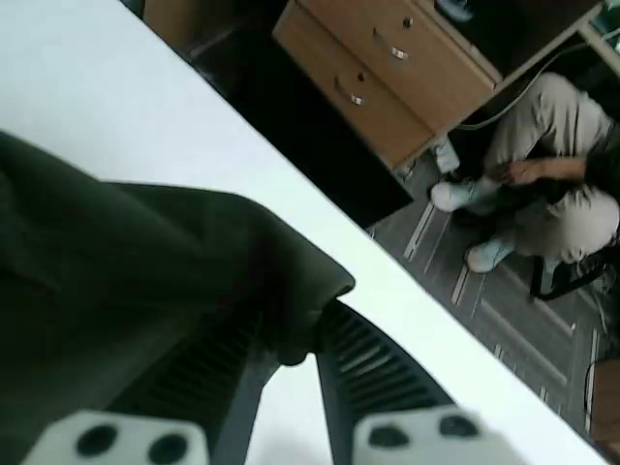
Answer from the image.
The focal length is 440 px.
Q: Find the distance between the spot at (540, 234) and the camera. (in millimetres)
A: 1354 mm
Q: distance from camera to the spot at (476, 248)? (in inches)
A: 61.1 in
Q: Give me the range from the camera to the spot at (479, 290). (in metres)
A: 1.531 m
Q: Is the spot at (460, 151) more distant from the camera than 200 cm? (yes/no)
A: no
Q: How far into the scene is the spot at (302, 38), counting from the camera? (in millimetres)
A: 1141 mm
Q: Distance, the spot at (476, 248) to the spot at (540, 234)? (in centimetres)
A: 23.9 cm
